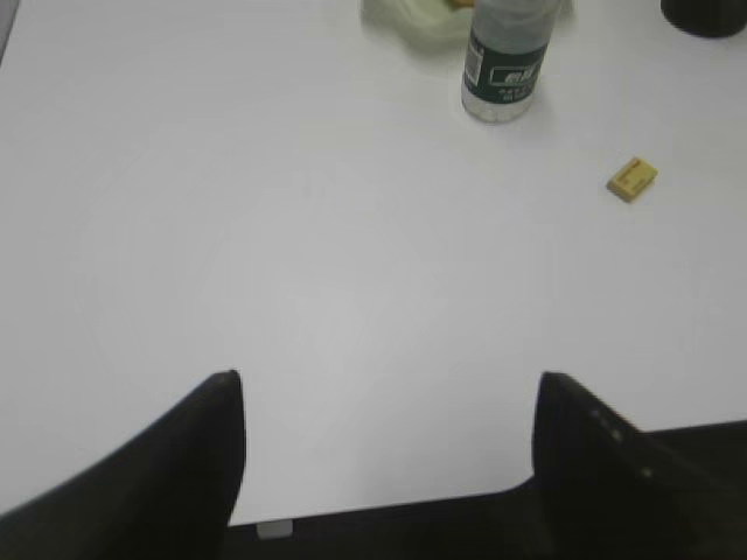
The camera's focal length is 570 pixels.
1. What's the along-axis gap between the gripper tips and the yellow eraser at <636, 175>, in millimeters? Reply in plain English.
In the gripper's forward direction, the gap from the tips to the yellow eraser at <636, 175> measures 328 millimeters.
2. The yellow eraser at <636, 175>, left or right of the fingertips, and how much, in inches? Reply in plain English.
Measured left/right from the fingertips, the yellow eraser at <636, 175> sits 7.6 inches to the right.
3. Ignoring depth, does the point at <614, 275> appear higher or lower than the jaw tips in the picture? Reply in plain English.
The point at <614, 275> is higher in the picture.
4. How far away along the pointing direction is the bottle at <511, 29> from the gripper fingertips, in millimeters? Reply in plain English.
Along the gripper's pointing direction, the bottle at <511, 29> lies ahead of the fingertips by 326 millimeters.
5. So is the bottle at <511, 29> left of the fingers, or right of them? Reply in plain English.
Relative to my fingers, the bottle at <511, 29> is on my right.
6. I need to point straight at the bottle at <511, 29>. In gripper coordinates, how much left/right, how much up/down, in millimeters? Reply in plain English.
Aligning the claw with the bottle at <511, 29> in the gripper frame takes 89 millimeters to the right and 81 millimeters up.
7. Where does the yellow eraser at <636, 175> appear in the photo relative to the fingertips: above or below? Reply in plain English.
In the photo, the yellow eraser at <636, 175> is above the fingertips.
